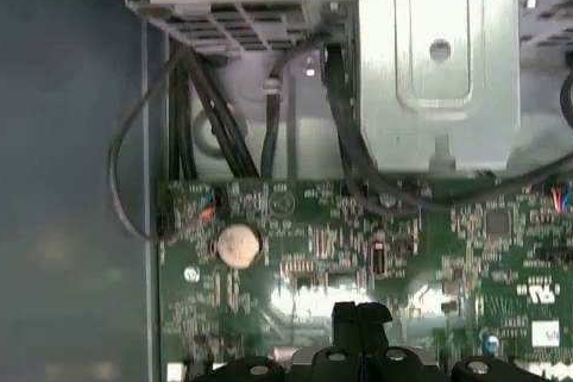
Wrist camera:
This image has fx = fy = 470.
<question>From the camera's view, does putting your hand on the left side of the metal drive cage and pushing move the metal drive cage toward the coin battery at (237, 245)?</question>
<answer>no</answer>
<question>Does nudging the metal drive cage toward the left edge of the picture mean closing in on the coin battery at (237, 245) sideways?</question>
<answer>yes</answer>
<question>Applying a synthetic depth-of-field filter focused right near the lens, which would lose less detail, the coin battery at (237, 245) or the metal drive cage?</question>
<answer>the metal drive cage</answer>
